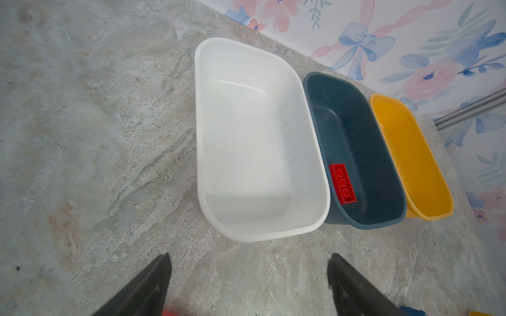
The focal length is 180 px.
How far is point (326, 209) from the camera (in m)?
0.212
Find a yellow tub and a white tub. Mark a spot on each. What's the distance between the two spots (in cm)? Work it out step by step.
Yellow tub: at (426, 187), depth ≈ 38.6 cm
White tub: at (264, 192), depth ≈ 25.9 cm
Offset in the image plane ≈ 36.3 cm
Depth offset = 38.6 − 25.9 = 12.7 cm
Distance = √(offset in the image plane² + depth offset²) = √(36.3² + 12.7²) = 38.5 cm
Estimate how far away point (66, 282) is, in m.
0.154
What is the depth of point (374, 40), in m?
0.436
